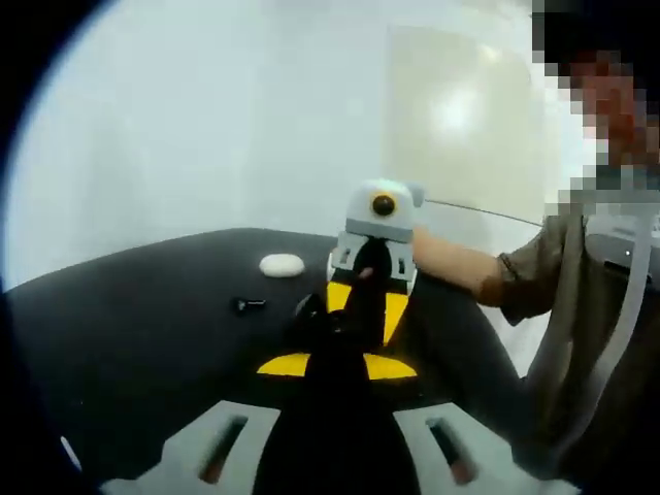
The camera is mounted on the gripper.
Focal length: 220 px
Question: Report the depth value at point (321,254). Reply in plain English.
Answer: Its depth is about 44.5 cm.

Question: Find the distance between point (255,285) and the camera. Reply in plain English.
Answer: I'd say 26.0 cm.

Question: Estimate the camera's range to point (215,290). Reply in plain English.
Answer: Somewhere near 22.9 cm.

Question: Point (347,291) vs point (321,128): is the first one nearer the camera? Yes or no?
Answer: yes

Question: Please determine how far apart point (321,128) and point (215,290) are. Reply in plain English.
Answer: Looks like 61.0 cm.

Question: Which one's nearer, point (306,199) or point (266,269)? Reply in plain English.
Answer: That's point (266,269).

